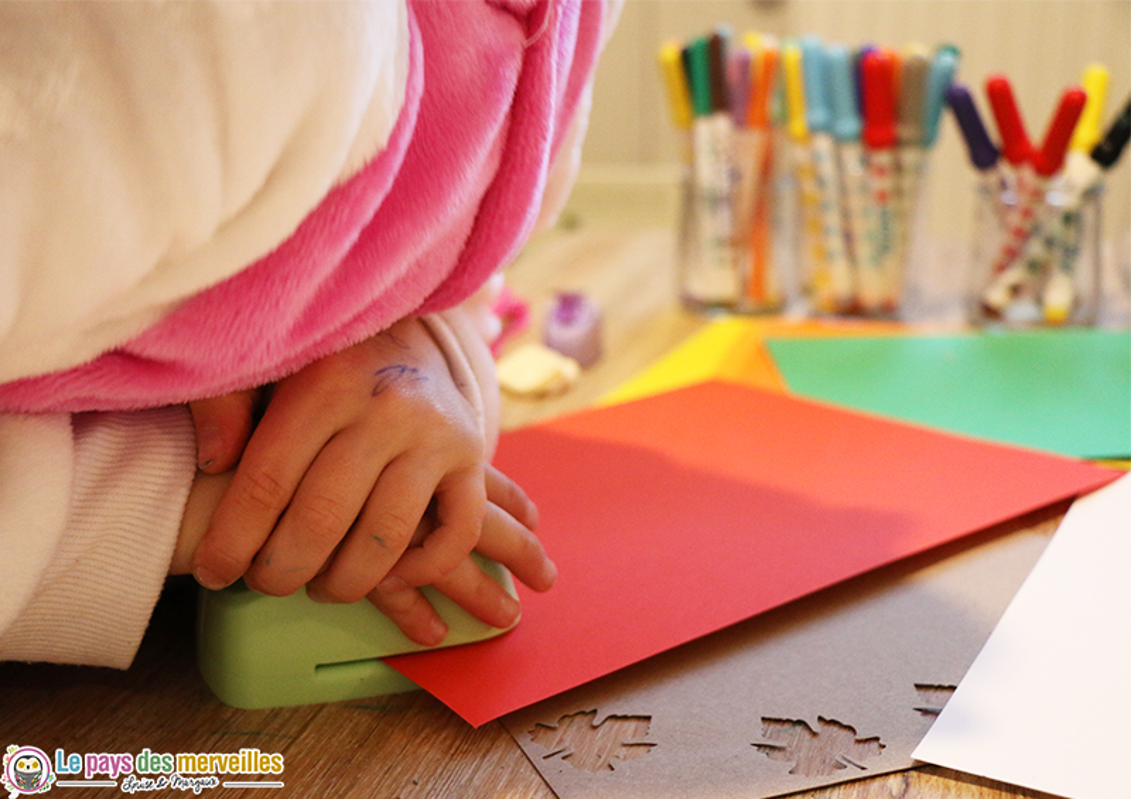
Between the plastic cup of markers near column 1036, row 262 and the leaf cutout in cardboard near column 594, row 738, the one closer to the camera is the leaf cutout in cardboard.
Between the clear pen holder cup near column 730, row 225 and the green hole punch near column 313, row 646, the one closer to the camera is the green hole punch.
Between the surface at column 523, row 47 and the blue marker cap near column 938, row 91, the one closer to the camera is the surface at column 523, row 47.
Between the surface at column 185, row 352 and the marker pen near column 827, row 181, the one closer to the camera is the surface at column 185, row 352.
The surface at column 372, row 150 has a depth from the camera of 0.482 metres.
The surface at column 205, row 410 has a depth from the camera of 0.503 metres.
